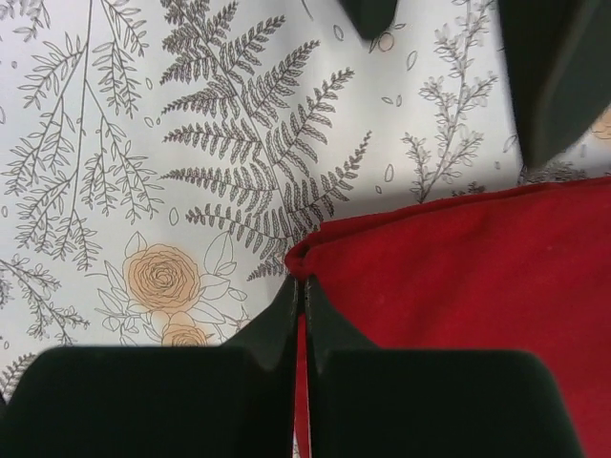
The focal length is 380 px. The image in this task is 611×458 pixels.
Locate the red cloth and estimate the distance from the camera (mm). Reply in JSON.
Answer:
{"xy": [458, 277], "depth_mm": 179}

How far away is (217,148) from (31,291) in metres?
0.129

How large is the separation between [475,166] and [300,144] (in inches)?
3.41

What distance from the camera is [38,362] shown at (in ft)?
0.111

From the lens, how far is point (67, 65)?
0.166m

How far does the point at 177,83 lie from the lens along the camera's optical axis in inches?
6.65

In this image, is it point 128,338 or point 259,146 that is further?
point 128,338

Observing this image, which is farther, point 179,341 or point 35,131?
point 179,341

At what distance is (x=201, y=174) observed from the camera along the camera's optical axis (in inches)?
7.15

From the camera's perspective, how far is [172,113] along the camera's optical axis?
0.173 metres

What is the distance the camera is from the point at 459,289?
0.597ft

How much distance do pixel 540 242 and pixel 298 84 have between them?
13.5 cm

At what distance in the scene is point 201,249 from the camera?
0.194 metres

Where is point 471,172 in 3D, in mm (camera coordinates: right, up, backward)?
(81, 30, -184)

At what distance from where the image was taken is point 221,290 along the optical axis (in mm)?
201

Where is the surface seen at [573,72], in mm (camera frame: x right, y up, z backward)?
(43, 26, -60)

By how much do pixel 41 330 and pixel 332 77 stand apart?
0.206m

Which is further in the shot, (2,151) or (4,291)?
(4,291)
